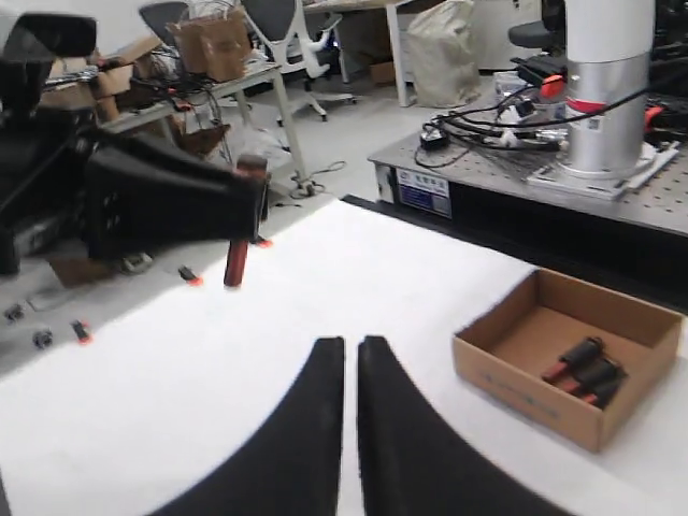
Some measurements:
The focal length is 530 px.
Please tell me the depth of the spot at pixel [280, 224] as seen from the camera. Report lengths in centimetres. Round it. Looks like 281 centimetres.
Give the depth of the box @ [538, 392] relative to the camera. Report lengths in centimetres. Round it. 46 centimetres.
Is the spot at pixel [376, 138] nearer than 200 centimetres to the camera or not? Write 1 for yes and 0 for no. 0
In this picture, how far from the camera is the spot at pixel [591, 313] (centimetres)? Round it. Looks like 56 centimetres.
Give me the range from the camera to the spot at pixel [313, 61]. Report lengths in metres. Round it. About 4.21 metres.
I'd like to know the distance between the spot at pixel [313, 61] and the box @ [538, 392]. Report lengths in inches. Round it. It's about 161 inches.
